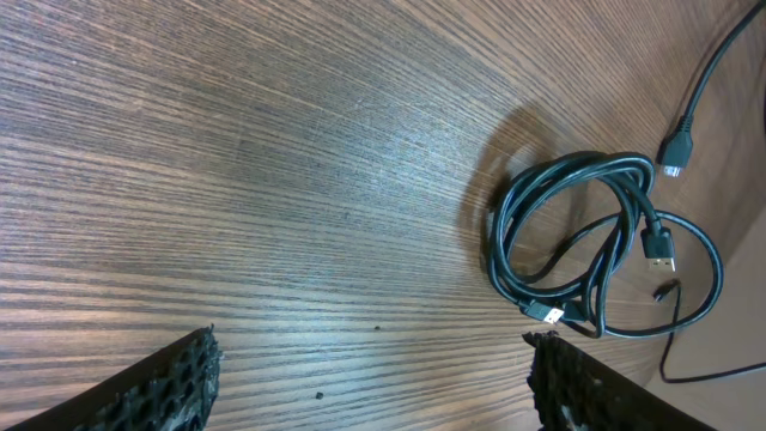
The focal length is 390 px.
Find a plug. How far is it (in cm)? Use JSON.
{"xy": [674, 155], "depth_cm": 33.7}
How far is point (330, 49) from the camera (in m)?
0.14
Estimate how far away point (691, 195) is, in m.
0.43
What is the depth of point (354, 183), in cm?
16.7
